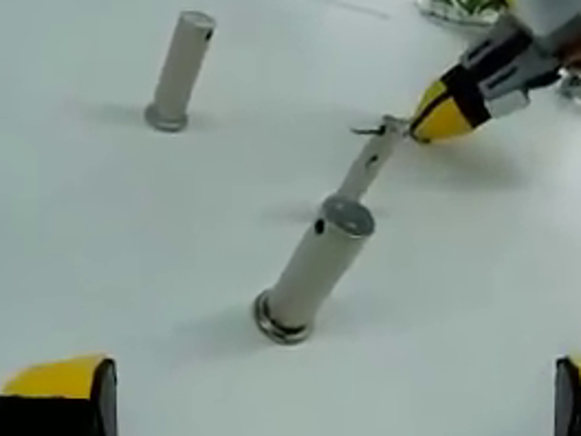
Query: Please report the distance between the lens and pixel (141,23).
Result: 32.5 cm
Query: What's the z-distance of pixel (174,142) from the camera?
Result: 24.8 cm
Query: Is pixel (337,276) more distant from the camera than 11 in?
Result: no
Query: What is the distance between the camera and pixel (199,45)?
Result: 22.0 cm
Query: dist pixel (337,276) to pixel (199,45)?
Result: 13.5 cm
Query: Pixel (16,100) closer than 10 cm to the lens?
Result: no
